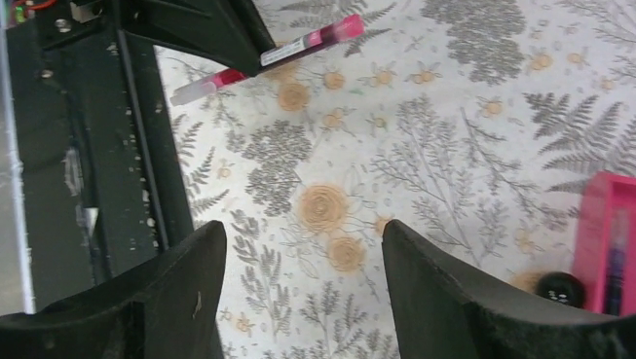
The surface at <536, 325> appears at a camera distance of 2 inches.
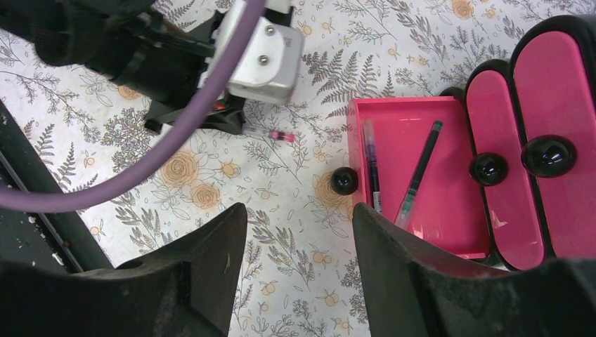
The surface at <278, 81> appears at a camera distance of 7 inches.
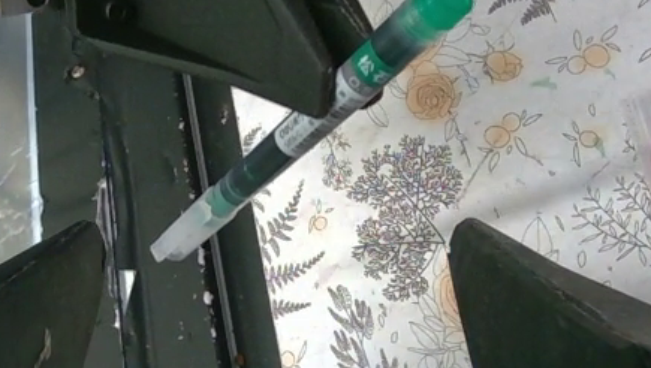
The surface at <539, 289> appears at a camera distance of 4 inches.
